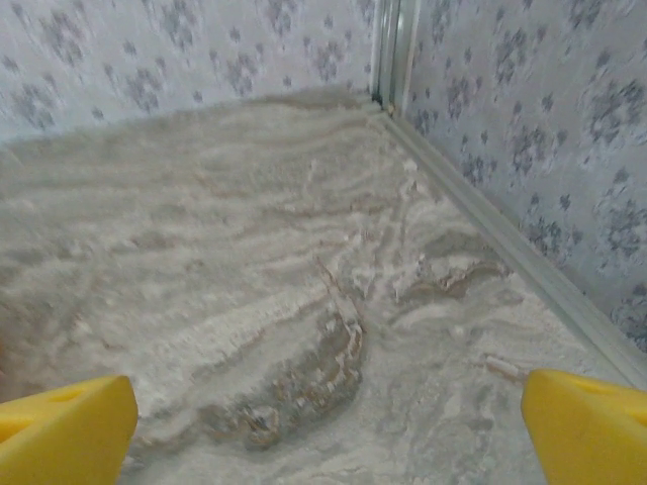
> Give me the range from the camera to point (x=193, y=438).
Looks like 22.1 cm.
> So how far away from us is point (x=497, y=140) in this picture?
About 40.0 cm.
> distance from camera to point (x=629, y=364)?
Estimated at 24.9 cm.
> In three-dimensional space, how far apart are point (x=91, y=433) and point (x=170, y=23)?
Around 46.1 cm, point to point.
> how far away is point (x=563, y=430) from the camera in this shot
Somewhere near 7.9 cm.
